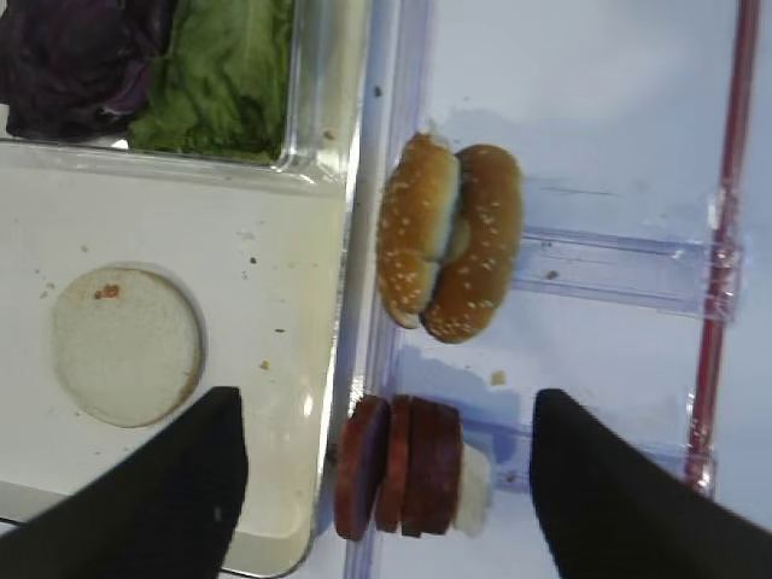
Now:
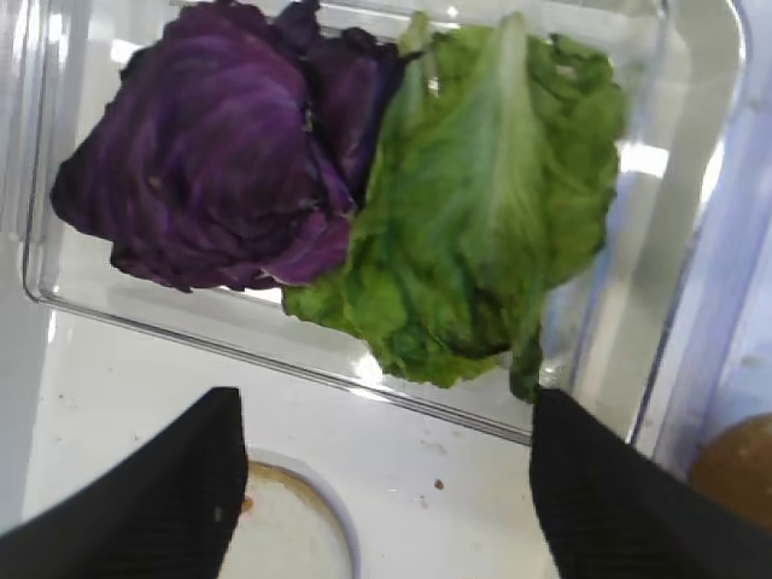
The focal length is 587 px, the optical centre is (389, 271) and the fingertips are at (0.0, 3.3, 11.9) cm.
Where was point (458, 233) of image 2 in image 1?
[223, 61]
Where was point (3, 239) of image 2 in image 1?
out of view
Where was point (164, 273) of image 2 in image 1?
[41, 121]
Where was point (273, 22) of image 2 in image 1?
out of view
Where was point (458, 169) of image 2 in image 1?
[222, 25]
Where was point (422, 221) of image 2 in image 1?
[197, 54]
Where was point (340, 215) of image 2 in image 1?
[148, 59]
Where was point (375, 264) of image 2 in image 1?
[171, 85]
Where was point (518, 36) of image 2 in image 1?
out of view
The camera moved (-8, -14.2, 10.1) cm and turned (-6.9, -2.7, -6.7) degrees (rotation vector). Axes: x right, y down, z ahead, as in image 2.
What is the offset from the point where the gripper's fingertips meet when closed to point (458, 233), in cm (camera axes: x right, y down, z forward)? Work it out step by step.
Match in image 1: (223, 61)
Lens distortion: small
Corrected for the turn = (223, 61) rotated by (6.9, 2.7, 6.7) degrees = (275, -37)
Disparity in y = -37 - 233 = -270 px
Pixels from centre = -37 - 271 = -308 px
Depth = (focal length · move down - pixels from centre · move ahead) / disparity = (587 · (-14.2) - (-308) · 10.1) / (-270) = (-8335.4 - (-3110.8)) / (-270) = -5224.6 / (-270) = 19.4 cm
Right of the camera = (x - centre x) · depth / focal length = (458 - 389) · 19.4 / 587 = 2.3 cm
Down from the camera = (y - centre y) · depth / focal length = (233 - 271) · 19.4 / 587 = -1.3 cm
From the fingertips = (right, down, depth) - fingertips = (2.3, -1.3, 19.4) - (0.0, 3.3, 11.9) = (2.3, -4.6, 7.5) cm
Between the fingers? no
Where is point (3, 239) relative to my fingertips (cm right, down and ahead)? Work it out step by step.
Match in image 1: out of view, so can't triangulate
Depth by eye ≈ 25.8 cm
Right of the camera ≈ -16.8 cm
Down from the camera ≈ -1.4 cm
From the fingertips = (right, down, depth) - fingertips = (-16.8, -1.4, 25.8) - (0.0, 3.3, 11.9) = (-16.8, -4.7, 13.9) cm
Between the fingers? no
